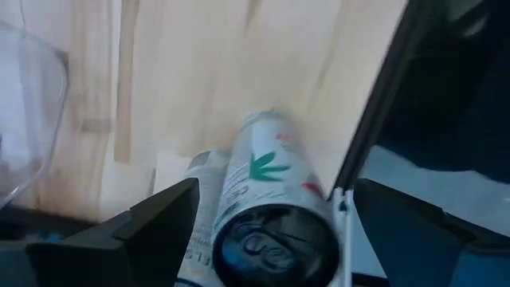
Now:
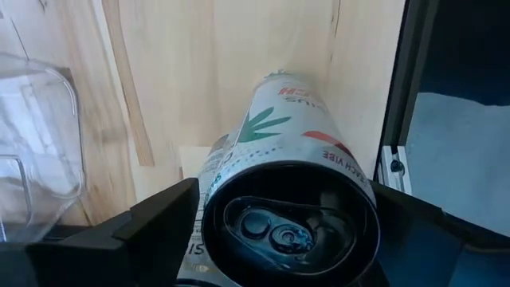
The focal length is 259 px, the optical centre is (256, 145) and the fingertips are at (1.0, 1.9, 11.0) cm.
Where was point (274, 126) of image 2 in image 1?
[278, 172]
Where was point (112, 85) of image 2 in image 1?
[109, 80]
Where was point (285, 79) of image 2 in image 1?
[279, 122]
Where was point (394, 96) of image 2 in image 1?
[353, 148]
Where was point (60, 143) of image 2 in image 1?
[35, 121]
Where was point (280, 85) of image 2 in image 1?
[276, 128]
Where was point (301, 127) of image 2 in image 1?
[299, 178]
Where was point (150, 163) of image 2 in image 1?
[125, 159]
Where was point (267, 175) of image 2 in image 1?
[273, 211]
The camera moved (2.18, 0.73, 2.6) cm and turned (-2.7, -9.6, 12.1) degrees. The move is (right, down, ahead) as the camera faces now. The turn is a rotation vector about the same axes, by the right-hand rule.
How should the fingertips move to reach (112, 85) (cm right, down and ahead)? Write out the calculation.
Match in image 1: (109, 80)
Lens distortion: small
With the camera's turn undone = (109, 80) rotated by (2.7, 9.6, -12.1) degrees = (150, 98)
Disparity in x = 150 - 112 = 38 px
Pixels from centre = 150 - 256 = -106 px
Depth = (focal length * move right - pixels from centre * move ahead) / disparity = (259 * 2.18 - (-106) * 2.6) / 38 = (564.62 - (-275.6)) / 38 = 840.22 / 38 = 22.1 cm
Right of the camera = (x - centre x) * depth / focal length = (112 - 256) * 22.1 / 259 = -12.3 cm
Down from the camera = (y - centre y) * depth / focal length = (85 - 145) * 22.1 / 259 = -5.1 cm
From the fingertips = (right, down, depth) - fingertips = (-12.3, -5.1, 22.1) - (1.0, 1.9, 11.0) = (-13.3, -7.0, 11.1) cm
If I closed now, would that point be between the fingertips? no
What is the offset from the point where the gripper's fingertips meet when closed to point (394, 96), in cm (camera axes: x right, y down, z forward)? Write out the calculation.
Match in image 1: (353, 148)
Lens distortion: small
With the camera's turn undone = (353, 148) rotated by (2.7, 9.6, -12.1) degrees = (403, 109)
Disparity in y = 109 - 96 = 13 px
Pixels from centre = 109 - 145 = -36 px
Depth = (focal length * move down - pixels from centre * move ahead) / disparity = (259 * 0.73 - (-36) * 2.6) / 13 = (189.07 - (-93.6)) / 13 = 282.67 / 13 = 21.7 cm
Right of the camera = (x - centre x) * depth / focal length = (394 - 256) * 21.7 / 259 = 11.6 cm
Down from the camera = (y - centre y) * depth / focal length = (96 - 145) * 21.7 / 259 = -4.1 cm
From the fingertips = (right, down, depth) - fingertips = (11.6, -4.1, 21.7) - (1.0, 1.9, 11.0) = (10.6, -6.0, 10.7) cm
If I closed now, would that point be between the fingertips? no
